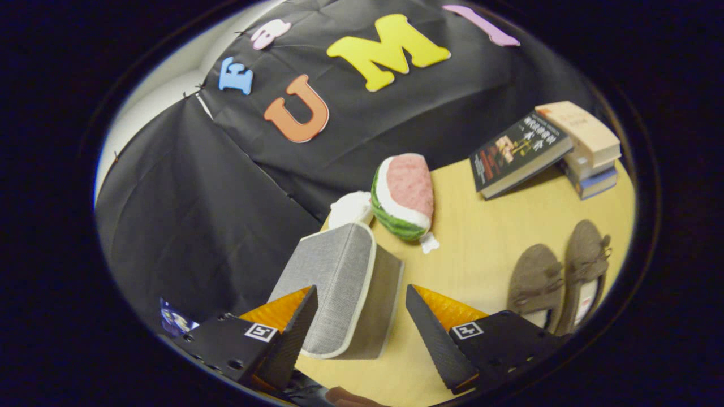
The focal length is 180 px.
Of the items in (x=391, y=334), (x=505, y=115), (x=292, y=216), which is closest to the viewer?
(x=391, y=334)

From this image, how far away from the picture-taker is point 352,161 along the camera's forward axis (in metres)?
0.81

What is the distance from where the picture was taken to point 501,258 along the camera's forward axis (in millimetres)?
247

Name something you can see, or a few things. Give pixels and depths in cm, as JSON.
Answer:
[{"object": "wooden table", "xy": [486, 226], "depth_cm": 32.1}, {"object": "dark book", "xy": [517, 152], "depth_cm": 28.1}, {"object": "grey fabric storage box", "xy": [334, 282], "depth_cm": 21.9}, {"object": "watermelon-slice plush", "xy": [403, 195], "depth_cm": 38.3}]

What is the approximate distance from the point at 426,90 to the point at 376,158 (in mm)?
395

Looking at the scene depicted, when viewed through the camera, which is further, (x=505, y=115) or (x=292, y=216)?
(x=292, y=216)

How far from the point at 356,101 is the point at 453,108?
367mm

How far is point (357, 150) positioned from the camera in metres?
0.76

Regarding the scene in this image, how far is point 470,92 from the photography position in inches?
16.55

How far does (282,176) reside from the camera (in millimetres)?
1011

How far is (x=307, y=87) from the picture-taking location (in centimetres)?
59.3

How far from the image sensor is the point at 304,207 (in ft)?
3.75

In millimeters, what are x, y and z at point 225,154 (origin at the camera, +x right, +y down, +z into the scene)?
(-914, -390, 856)

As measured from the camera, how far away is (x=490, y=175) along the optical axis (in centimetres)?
34.3

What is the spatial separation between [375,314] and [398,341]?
91 mm

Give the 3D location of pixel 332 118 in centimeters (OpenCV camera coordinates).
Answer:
(-14.5, -42.7, 68.0)

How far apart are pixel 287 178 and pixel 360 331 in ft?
3.33

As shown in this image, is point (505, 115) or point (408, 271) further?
point (505, 115)
